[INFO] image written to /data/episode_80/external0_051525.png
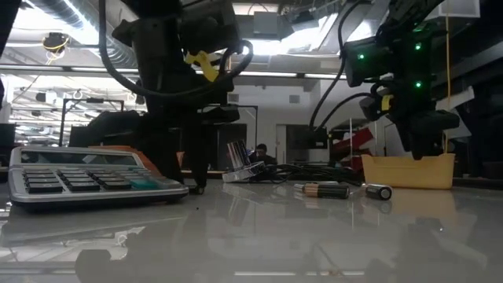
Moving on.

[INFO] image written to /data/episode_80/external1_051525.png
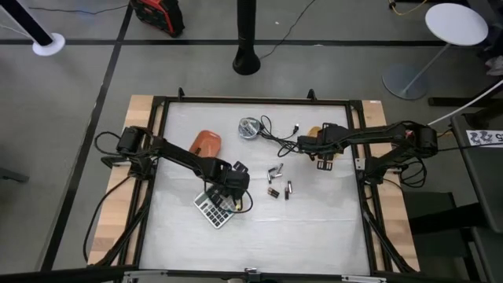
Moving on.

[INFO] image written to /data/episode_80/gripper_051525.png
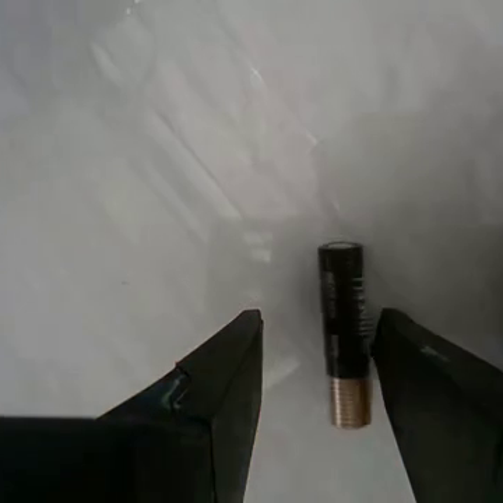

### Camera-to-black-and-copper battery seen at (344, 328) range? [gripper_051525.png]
Around 0.102 m.

